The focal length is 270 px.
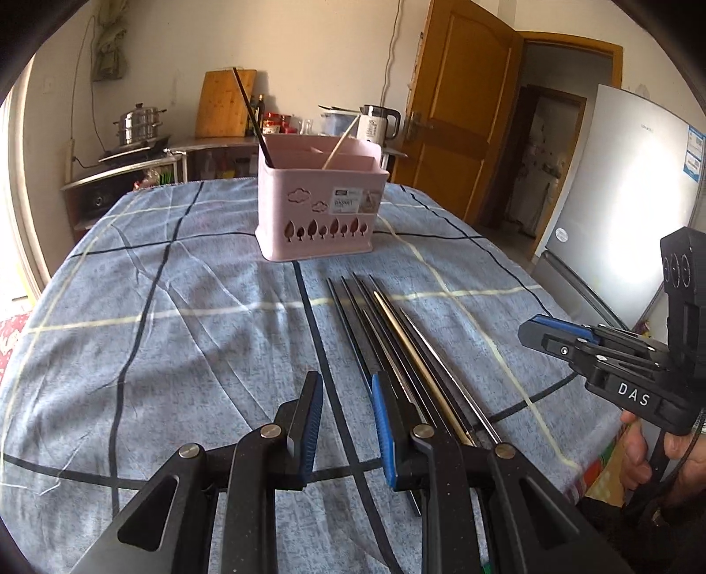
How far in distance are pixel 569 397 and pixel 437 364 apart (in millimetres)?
168

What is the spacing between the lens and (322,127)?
1.38 metres

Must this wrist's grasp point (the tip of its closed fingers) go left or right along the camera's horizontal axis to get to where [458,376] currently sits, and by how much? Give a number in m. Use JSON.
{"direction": "right", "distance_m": 0.094}

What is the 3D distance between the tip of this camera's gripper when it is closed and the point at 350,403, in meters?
0.06

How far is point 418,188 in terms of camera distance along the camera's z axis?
1.53 metres

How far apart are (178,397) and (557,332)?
0.863 ft

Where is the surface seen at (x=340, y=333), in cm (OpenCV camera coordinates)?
(-0.8, 2.1, 23.6)

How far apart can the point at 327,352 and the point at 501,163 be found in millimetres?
3296

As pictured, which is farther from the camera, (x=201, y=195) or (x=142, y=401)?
(x=201, y=195)

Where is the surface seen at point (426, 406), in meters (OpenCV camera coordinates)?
(0.058, 0.074, 0.191)

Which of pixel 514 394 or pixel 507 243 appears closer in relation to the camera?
pixel 514 394

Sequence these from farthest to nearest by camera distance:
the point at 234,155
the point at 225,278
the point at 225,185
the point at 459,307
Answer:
the point at 234,155 → the point at 225,185 → the point at 459,307 → the point at 225,278

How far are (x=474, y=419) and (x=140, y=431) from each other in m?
0.25

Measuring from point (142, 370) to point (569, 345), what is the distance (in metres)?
0.30

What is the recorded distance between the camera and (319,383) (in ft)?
0.37

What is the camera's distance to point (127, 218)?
349mm

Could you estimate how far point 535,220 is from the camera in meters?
3.19

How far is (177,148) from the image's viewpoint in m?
0.88

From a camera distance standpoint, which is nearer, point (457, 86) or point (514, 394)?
point (514, 394)

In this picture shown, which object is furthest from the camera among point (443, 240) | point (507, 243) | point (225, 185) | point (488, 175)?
point (507, 243)

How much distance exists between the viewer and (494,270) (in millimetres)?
386

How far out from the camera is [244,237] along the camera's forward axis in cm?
33.5

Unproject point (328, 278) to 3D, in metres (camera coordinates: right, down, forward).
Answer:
(-0.023, -0.033, 0.290)

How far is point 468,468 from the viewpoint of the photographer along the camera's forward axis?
0.07 m

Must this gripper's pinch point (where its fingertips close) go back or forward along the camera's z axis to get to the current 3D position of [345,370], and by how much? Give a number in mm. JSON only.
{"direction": "forward", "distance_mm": 76}

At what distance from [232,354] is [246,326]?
0.03m

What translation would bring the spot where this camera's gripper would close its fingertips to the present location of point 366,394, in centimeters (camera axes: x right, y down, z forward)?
(1.2, 2.8, 6.3)
